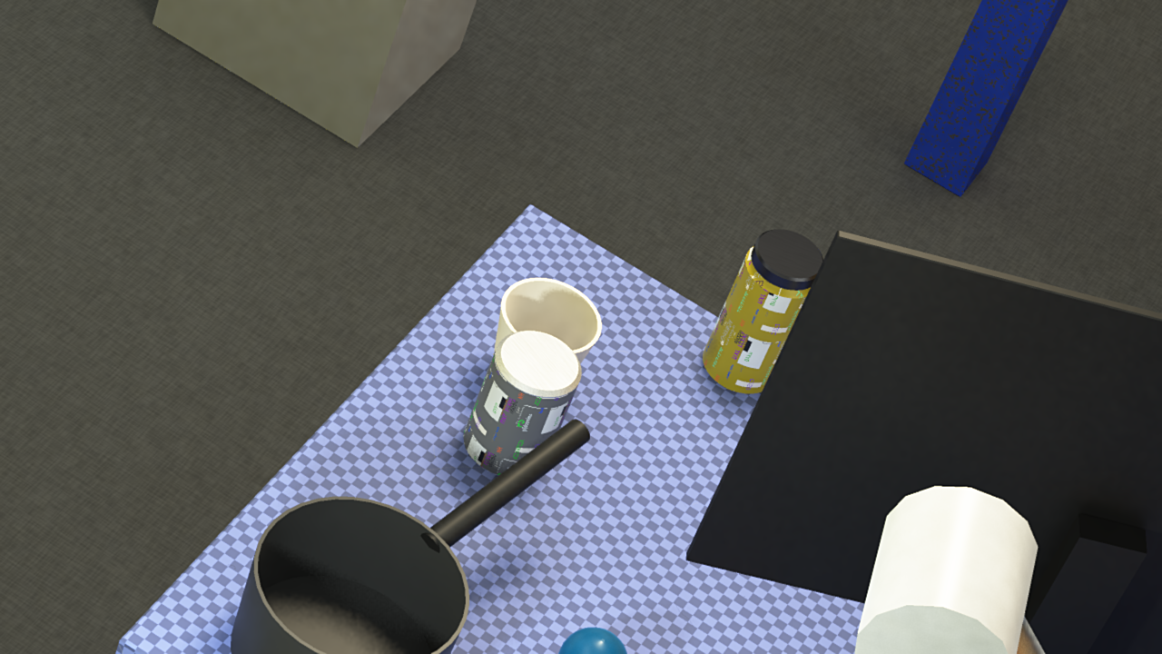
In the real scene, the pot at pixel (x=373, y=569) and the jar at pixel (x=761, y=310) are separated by 0.4 m, point to point.
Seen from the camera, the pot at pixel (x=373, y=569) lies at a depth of 2.9 m.
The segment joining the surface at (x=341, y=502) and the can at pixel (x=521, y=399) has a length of 0.2 m.
